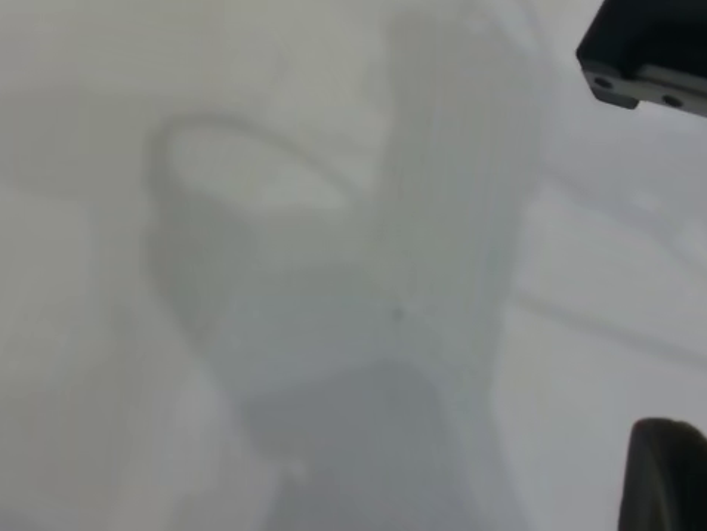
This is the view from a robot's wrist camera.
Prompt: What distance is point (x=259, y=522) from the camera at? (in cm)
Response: 23.2 cm.

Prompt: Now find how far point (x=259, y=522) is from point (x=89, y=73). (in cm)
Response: 13.4 cm.

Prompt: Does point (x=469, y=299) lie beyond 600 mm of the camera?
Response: No.

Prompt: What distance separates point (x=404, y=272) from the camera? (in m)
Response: 0.287 m.

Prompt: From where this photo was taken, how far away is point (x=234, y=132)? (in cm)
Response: 27.6 cm.

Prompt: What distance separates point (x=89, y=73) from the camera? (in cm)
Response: 26.2 cm.

